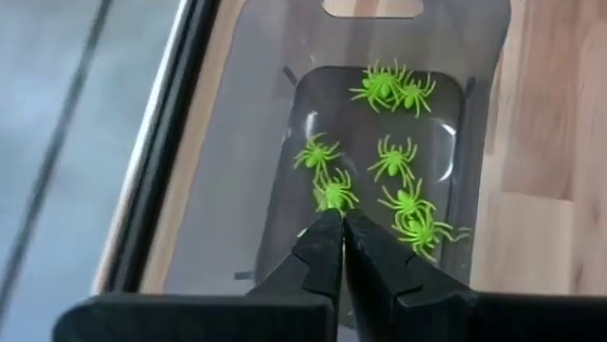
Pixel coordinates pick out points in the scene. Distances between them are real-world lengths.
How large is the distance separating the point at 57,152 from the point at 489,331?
6.281ft

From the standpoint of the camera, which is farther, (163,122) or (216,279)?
(163,122)

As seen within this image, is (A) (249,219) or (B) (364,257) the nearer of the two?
(B) (364,257)

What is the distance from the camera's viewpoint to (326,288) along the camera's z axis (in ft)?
0.200

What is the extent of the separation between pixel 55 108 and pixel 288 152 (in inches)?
72.51

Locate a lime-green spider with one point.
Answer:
(334, 194)

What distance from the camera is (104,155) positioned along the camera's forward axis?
1491 millimetres

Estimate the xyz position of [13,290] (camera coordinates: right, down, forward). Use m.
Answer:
(-1.194, 0.491, 1.469)

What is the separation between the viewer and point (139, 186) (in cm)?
27.6

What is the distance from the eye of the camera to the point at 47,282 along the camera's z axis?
1.424 metres

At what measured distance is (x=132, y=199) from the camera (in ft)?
0.899

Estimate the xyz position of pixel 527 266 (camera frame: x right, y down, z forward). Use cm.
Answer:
(12.9, 5.5, 19.8)

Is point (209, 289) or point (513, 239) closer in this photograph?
point (513, 239)

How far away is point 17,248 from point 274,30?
1.817 meters

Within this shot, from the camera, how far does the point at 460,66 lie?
0.730ft

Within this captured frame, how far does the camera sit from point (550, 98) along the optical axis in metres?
0.214

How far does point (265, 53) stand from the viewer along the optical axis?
22.7 centimetres

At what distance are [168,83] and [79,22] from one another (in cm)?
191.6
